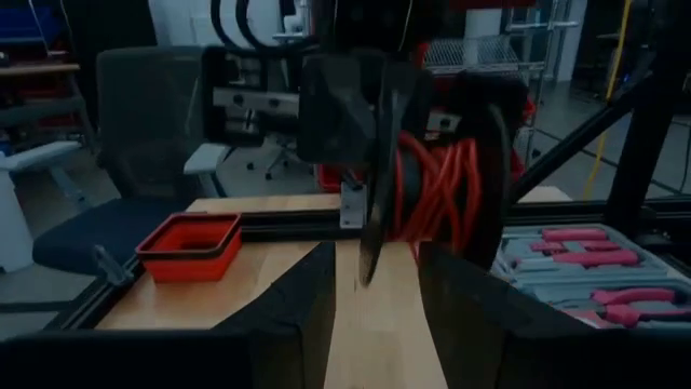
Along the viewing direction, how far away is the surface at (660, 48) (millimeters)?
~433 millimeters
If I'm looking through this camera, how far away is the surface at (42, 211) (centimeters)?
~245 centimeters
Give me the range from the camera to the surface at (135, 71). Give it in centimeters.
~128 centimeters
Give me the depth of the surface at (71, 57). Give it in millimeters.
~3427 millimeters
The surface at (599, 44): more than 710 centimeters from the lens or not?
No
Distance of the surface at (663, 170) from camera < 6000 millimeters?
Yes
